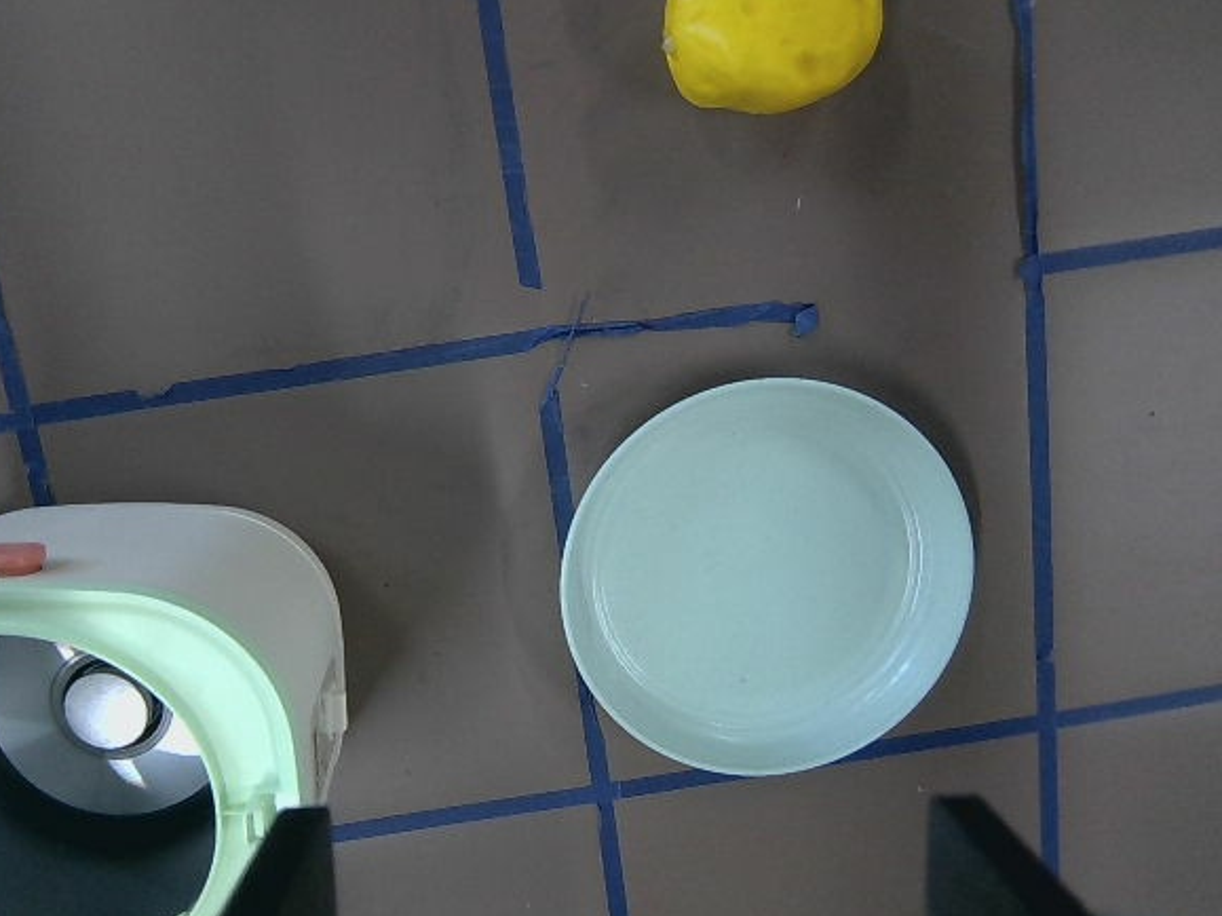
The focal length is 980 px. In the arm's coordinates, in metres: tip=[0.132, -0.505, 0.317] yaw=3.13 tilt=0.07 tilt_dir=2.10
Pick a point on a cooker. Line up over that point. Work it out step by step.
Cooker: at (81, 722)
Where the gripper would land: (553, 488)
Offset right in the picture ≈ -0.207 m
Offset up in the picture ≈ -0.087 m
Picture right, in the arm's axes = (cos(yaw), sin(yaw)) = (cos(3.13), sin(3.13)) = (-1.000, 0.012)
Picture up, in the arm's axes = (-sin(yaw), cos(yaw)) = (-0.012, -1.000)
Move = offset right · picture right + offset up · picture up = -0.207 · (-1.000, 0.012) + (-0.087) · (-0.012, -1.000) = (0.208, 0.085) m
Target = tip + move = (0.132, -0.505) + (0.208, 0.085) = (0.340, -0.420) m
Length of the move = √(0.208² + 0.085²) = 0.225 m
Lined up to begin with (within 0.02 m)? 0.225 ≥ 0.02, so no
